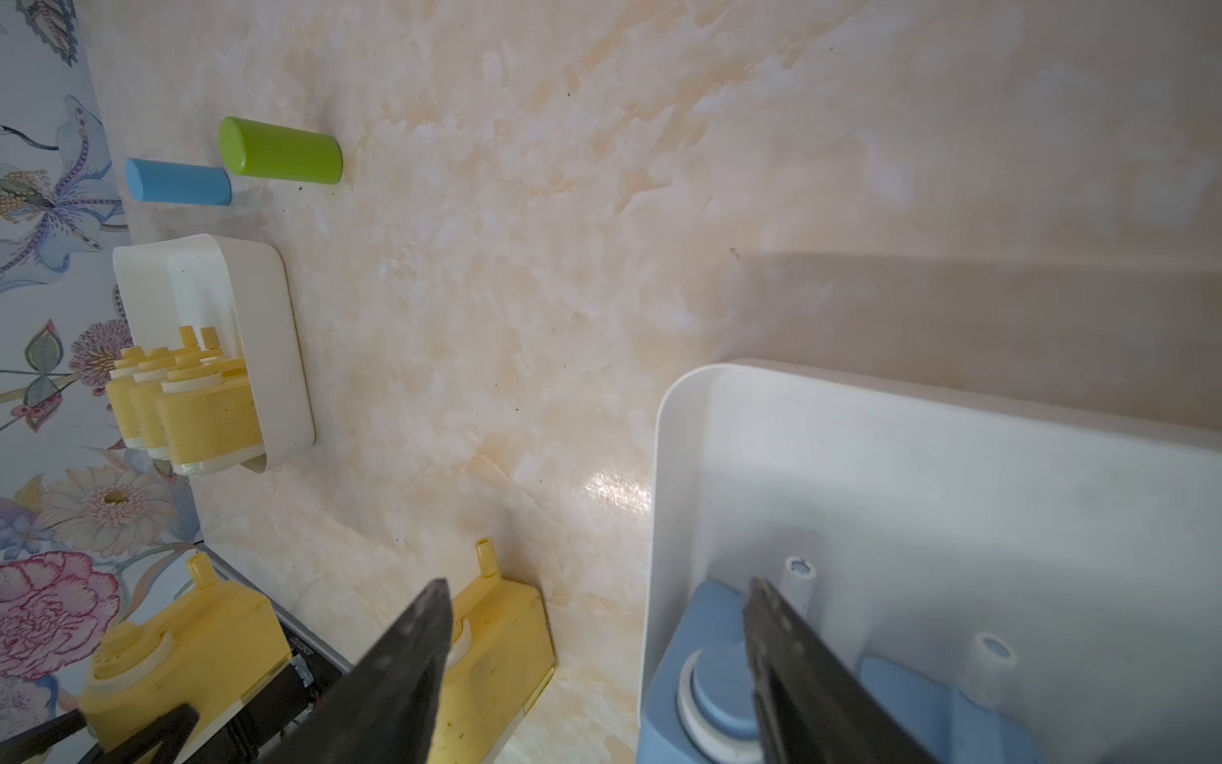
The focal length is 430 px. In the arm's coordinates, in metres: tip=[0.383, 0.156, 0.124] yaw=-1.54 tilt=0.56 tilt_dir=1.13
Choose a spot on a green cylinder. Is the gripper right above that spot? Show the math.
Green cylinder: at (265, 149)
Spot straight below the gripper: (722, 439)
Offset right in the image ≈ -0.264 m
Offset up in the image ≈ 0.130 m
Image right, in the arm's axes = (cos(yaw), sin(yaw)) = (cos(-1.54), sin(-1.54)) = (0.031, -1.000)
Image up, in the arm's axes = (-sin(yaw), cos(yaw)) = (1.000, 0.031)
Move = offset right * image right + offset up * image up = -0.264 * (0.031, -1.000) + 0.130 * (1.000, 0.031) = (0.122, 0.268) m
Target = tip + move = (0.383, 0.156) + (0.122, 0.268) = (0.505, 0.424) m
Distance to move = sqrt(0.122^2 + 0.268^2) = 0.294 m
Lined up (within 0.02 m)? 0.294 >= 0.02, so no
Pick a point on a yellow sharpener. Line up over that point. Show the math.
Yellow sharpener: at (205, 654)
Spot straight below the gripper: (722, 439)
Offset right in the image ≈ -0.272 m
Offset up in the image ≈ -0.147 m
Image right, in the arm's axes = (cos(yaw), sin(yaw)) = (cos(-1.54), sin(-1.54)) = (0.031, -1.000)
Image up, in the arm's axes = (-sin(yaw), cos(yaw)) = (1.000, 0.031)
Move = offset right * image right + offset up * image up = -0.272 * (0.031, -1.000) + (-0.147) * (1.000, 0.031) = (-0.155, 0.267) m
Target = tip + move = (0.383, 0.156) + (-0.155, 0.267) = (0.228, 0.423) m
Distance to move = sqrt((-0.155)^2 + 0.267^2) = 0.309 m
Lined up to begin with (within 0.02 m)? 0.309 >= 0.02, so no
